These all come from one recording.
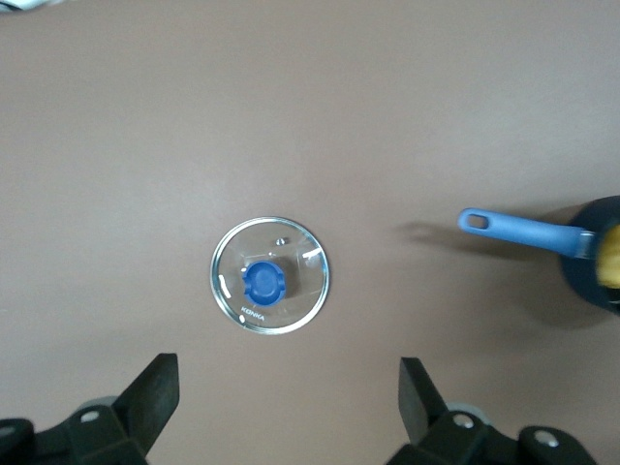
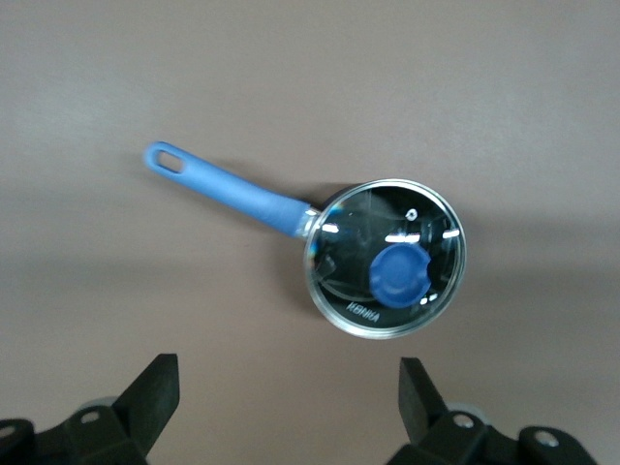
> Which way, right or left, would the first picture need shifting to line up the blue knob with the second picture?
right
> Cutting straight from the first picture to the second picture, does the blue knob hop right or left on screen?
right
